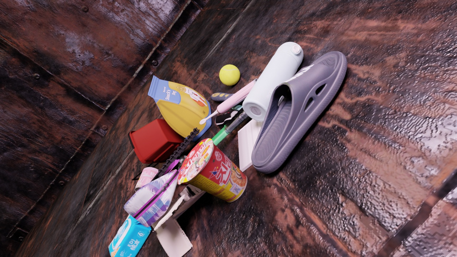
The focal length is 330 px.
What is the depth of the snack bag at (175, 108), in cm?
102.1
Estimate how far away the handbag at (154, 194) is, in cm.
71.1
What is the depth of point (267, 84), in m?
0.699
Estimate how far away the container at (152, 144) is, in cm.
107.3
